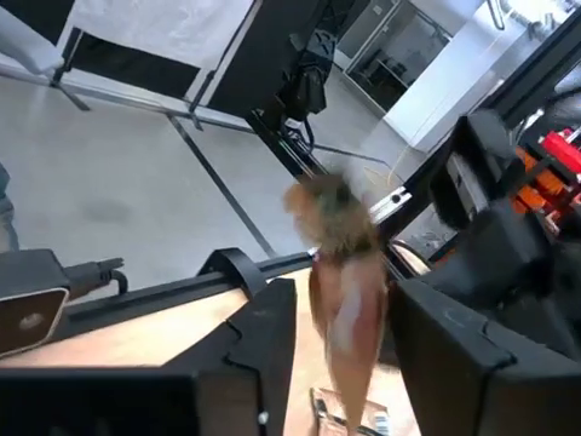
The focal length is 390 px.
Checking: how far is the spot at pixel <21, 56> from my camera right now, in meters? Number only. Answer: 0.65
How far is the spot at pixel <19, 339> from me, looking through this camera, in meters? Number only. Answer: 0.19
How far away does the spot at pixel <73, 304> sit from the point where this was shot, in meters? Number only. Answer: 0.24
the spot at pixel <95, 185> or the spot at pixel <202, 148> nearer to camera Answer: spot at pixel <95, 185>
